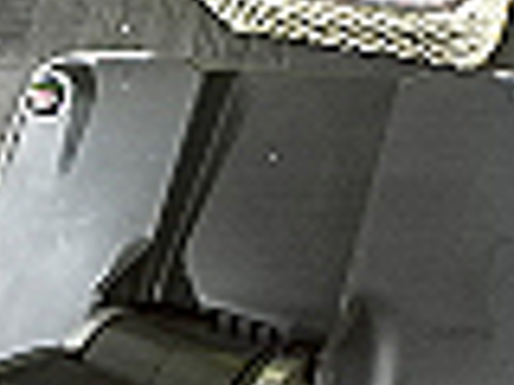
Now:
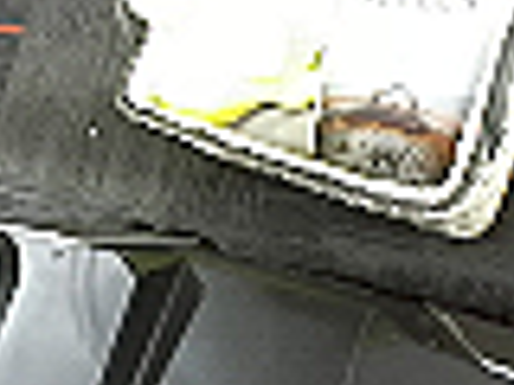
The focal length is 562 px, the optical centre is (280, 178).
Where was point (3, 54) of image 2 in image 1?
out of view
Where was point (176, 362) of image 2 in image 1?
[238, 144]
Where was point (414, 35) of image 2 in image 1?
out of view
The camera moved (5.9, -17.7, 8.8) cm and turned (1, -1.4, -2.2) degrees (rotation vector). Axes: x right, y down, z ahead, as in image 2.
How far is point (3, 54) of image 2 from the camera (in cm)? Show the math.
Same point in image 1: out of view, so can't triangulate
Estimated depth ≈ 97.8 cm
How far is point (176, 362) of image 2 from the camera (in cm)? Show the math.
Same point in image 1: (238, 144)
Lens distortion: small
Without the rotation = (238, 144) rotated by (-1, 1.4, 2.2) degrees = (253, 153)
Disparity in y = 153 − 362 = -209 px
Pixels from centre = 153 − 178 = -25 px
Depth = (focal length × move down − pixels from centre × move ahead) ÷ disparity = (562 × (-17.7) − (-25) × 8.8) ÷ (-209) = (-9947.4 − (-220)) ÷ (-209) = -9727.4 ÷ (-209) = 46.5 cm
